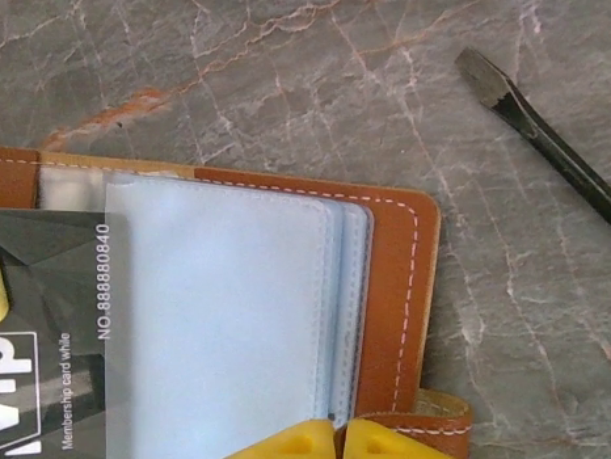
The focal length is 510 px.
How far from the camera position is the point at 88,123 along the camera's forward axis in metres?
0.14

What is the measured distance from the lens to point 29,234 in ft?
0.36

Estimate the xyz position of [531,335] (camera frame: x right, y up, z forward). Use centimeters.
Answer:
(4.5, -2.1, 9.7)

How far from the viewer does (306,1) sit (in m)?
0.11

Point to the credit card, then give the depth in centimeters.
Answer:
[37, 378], 11.4 centimeters

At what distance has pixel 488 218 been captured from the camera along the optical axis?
9.9 cm

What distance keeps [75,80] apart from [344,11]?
0.244 feet

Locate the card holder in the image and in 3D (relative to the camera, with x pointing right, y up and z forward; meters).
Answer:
(394, 289), at (0.017, -0.011, 0.096)

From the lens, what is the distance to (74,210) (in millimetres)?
119

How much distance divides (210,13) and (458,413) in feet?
0.34

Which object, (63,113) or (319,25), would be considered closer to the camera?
(319,25)

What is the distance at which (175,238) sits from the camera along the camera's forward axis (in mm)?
111

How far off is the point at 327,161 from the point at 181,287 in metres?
0.04

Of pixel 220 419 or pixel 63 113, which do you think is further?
pixel 63 113

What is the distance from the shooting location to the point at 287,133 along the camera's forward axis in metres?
0.12

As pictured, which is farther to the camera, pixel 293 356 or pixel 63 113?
pixel 63 113

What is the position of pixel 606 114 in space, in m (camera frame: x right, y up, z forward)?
(0.054, 0.021, 0.089)

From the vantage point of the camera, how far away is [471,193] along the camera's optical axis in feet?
0.33
